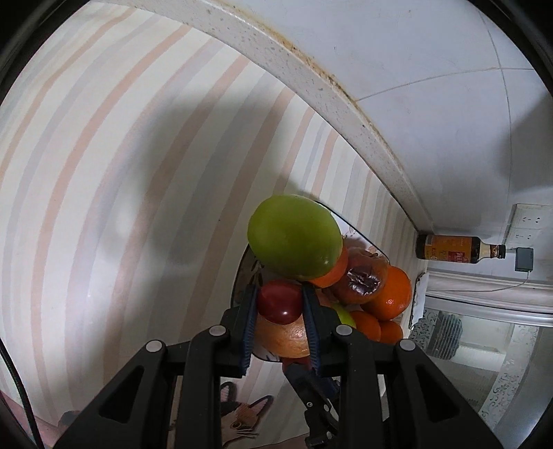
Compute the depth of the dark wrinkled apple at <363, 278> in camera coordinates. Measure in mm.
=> Its depth is about 186 millimeters.
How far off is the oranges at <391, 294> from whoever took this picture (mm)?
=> Estimated at 223 millimeters.
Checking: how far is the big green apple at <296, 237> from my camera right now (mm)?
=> It's roughly 116 millimeters from the lens.
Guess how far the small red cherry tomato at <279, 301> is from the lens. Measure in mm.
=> About 104 millimeters from the camera.
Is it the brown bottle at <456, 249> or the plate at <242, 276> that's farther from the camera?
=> My answer is the brown bottle.
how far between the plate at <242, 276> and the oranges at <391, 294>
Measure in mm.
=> Straight line: 183 millimeters.
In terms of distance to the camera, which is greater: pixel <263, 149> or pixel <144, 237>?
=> I'd go with pixel <263, 149>.
